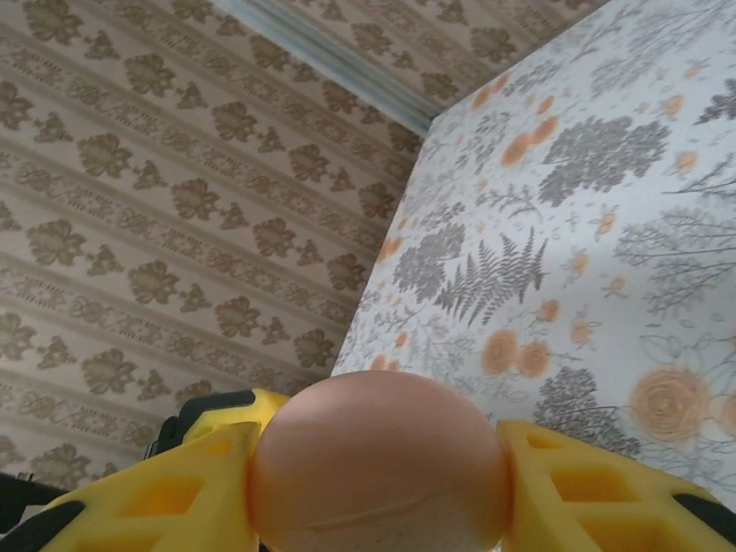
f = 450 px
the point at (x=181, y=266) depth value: 68.4cm
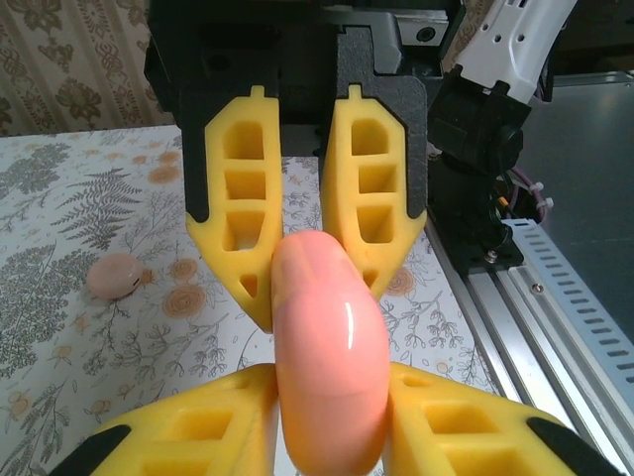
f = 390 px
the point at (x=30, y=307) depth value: 35.9cm
